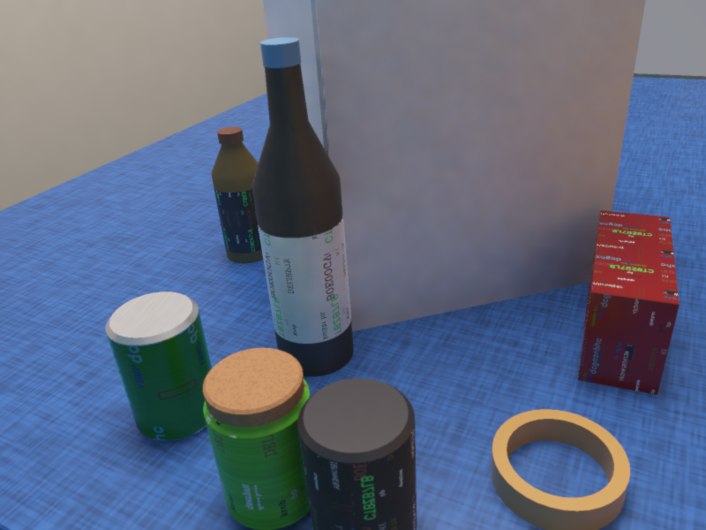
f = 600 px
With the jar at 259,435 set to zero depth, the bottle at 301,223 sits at 114mm.
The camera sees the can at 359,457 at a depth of 351mm.
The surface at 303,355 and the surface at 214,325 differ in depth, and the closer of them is the surface at 303,355.
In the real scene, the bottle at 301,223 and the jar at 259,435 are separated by 184mm, point to point.
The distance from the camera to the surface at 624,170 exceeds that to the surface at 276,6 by 298mm.
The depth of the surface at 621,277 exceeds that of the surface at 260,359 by 98mm.
